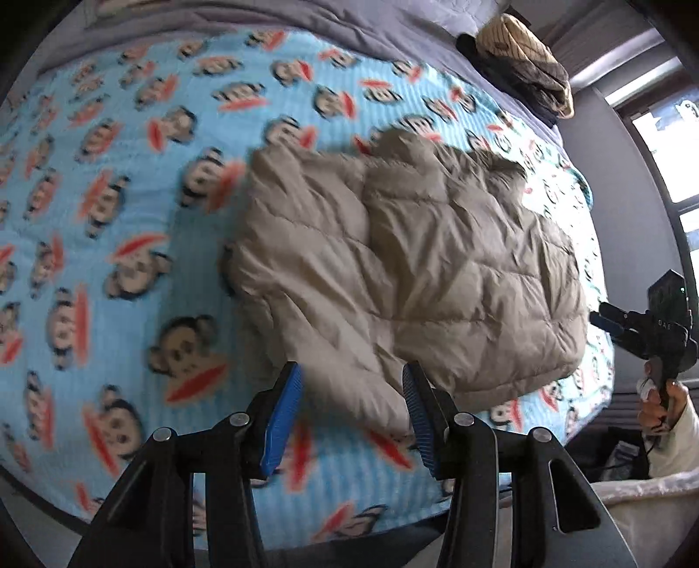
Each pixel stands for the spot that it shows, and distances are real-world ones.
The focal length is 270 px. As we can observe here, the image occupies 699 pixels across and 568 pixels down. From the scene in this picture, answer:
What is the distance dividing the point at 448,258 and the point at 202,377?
0.271 metres

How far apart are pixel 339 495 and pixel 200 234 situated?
284mm

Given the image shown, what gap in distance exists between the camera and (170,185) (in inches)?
9.02

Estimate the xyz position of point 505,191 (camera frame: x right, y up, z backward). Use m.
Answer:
(0.241, 0.166, -0.349)

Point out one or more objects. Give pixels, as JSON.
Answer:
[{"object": "blue monkey-print blanket", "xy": [109, 218]}, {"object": "white basket", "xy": [655, 502]}, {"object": "window", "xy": [668, 153]}, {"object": "beige quilted puffer jacket", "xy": [406, 271]}, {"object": "grey duvet", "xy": [349, 26]}]

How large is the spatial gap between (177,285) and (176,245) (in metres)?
0.043

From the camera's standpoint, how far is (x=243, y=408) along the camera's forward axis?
208mm

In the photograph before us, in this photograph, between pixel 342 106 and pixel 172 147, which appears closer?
pixel 172 147

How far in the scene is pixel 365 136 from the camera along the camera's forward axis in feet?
1.111

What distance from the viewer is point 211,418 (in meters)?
0.200

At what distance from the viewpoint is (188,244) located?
22.6 centimetres

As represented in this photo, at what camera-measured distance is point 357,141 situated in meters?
0.332

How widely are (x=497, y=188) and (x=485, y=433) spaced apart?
1.293 ft

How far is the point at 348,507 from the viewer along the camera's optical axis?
0.665 feet

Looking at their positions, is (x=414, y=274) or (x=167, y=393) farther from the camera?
(x=414, y=274)

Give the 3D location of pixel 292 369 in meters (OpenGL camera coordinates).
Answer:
(-0.024, -0.030, -0.108)

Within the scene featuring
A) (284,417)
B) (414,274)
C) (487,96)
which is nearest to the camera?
(284,417)

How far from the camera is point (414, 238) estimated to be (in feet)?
0.885
